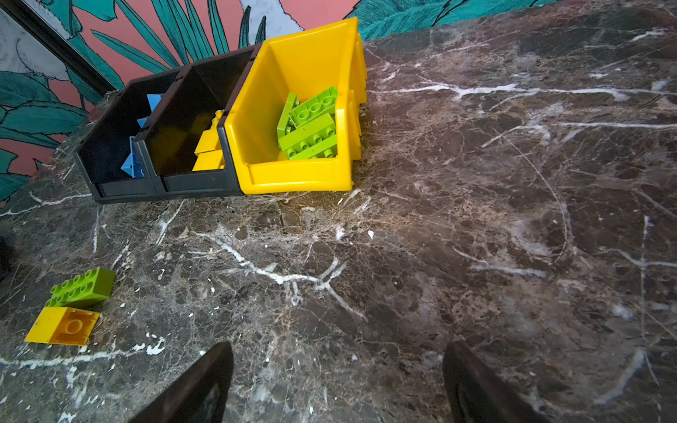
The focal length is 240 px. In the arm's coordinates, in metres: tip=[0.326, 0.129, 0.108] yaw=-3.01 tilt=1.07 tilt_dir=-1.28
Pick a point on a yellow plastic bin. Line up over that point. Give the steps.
Yellow plastic bin: at (304, 62)
Going straight down, the gripper lands at: (371, 368)
Error right in the picture ~ -0.046 m
Error up in the picture ~ 0.309 m
Picture right, in the arm's axes = (cos(yaw), sin(yaw)) = (cos(-3.01), sin(-3.01)) = (-0.991, -0.131)
Picture up, in the arm's axes = (-sin(yaw), cos(yaw)) = (0.131, -0.991)
Move = error right * picture right + error up * picture up = -0.046 * (-0.991, -0.131) + 0.309 * (0.131, -0.991) = (0.086, -0.300) m
Goal = tip + move = (0.326, 0.129) + (0.086, -0.300) = (0.412, -0.171) m
Distance to move = sqrt(0.086**2 + (-0.300)**2) = 0.312 m
Lined up before the move (within 0.02 m)? 0.312 >= 0.02, so no
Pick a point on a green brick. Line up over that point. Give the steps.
Green brick: at (325, 150)
Going straight down, the gripper lands at: (371, 368)
Error right in the picture ~ -0.025 m
Error up in the picture ~ 0.182 m
Picture right, in the arm's axes = (cos(yaw), sin(yaw)) = (cos(-3.01), sin(-3.01)) = (-0.991, -0.131)
Picture up, in the arm's axes = (-sin(yaw), cos(yaw)) = (0.131, -0.991)
Move = error right * picture right + error up * picture up = -0.025 * (-0.991, -0.131) + 0.182 * (0.131, -0.991) = (0.049, -0.177) m
Goal = tip + move = (0.326, 0.129) + (0.049, -0.177) = (0.375, -0.048) m
Distance to move = sqrt(0.049**2 + (-0.177)**2) = 0.184 m
Lined up before the move (within 0.02 m)? 0.184 >= 0.02, so no
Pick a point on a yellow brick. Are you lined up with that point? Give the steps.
Yellow brick: at (64, 325)
Going straight down, the gripper lands at: (371, 368)
Error right in the picture ~ -0.304 m
Error up in the picture ~ 0.041 m
Picture right, in the arm's axes = (cos(yaw), sin(yaw)) = (cos(-3.01), sin(-3.01)) = (-0.991, -0.131)
Picture up, in the arm's axes = (-sin(yaw), cos(yaw)) = (0.131, -0.991)
Move = error right * picture right + error up * picture up = -0.304 * (-0.991, -0.131) + 0.041 * (0.131, -0.991) = (0.307, -0.001) m
Goal = tip + move = (0.326, 0.129) + (0.307, -0.001) = (0.633, 0.128) m
Distance to move = sqrt(0.307**2 + (-0.001)**2) = 0.307 m
Lined up (within 0.02 m)? 0.307 >= 0.02, so no
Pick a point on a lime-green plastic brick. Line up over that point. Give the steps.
Lime-green plastic brick: at (85, 289)
Going straight down, the gripper lands at: (371, 368)
Error right in the picture ~ -0.306 m
Error up in the picture ~ 0.076 m
Picture right, in the arm's axes = (cos(yaw), sin(yaw)) = (cos(-3.01), sin(-3.01)) = (-0.991, -0.131)
Picture up, in the arm's axes = (-sin(yaw), cos(yaw)) = (0.131, -0.991)
Move = error right * picture right + error up * picture up = -0.306 * (-0.991, -0.131) + 0.076 * (0.131, -0.991) = (0.313, -0.035) m
Goal = tip + move = (0.326, 0.129) + (0.313, -0.035) = (0.639, 0.094) m
Distance to move = sqrt(0.313**2 + (-0.035)**2) = 0.315 m
Lined up before the move (within 0.02 m)? 0.315 >= 0.02, so no
